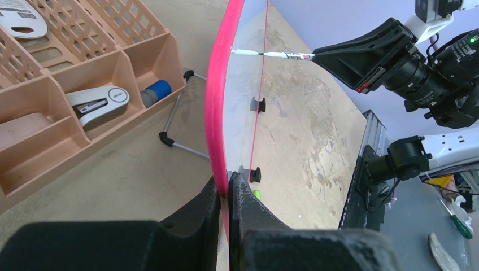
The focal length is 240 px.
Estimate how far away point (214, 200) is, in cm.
9.9
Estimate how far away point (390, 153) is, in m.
0.596
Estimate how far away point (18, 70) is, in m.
0.247
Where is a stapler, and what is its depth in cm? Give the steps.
Pixel: (99, 103)
Endpoints: (94, 88), (109, 120)
Apparent size = sqrt((109 - 94)**2 + (120 - 88)**2) = 35 px
True size ~ 3.9 cm
Distance = focal length * true size / apparent size = 240 * 3.9 / 35 = 26.7 cm
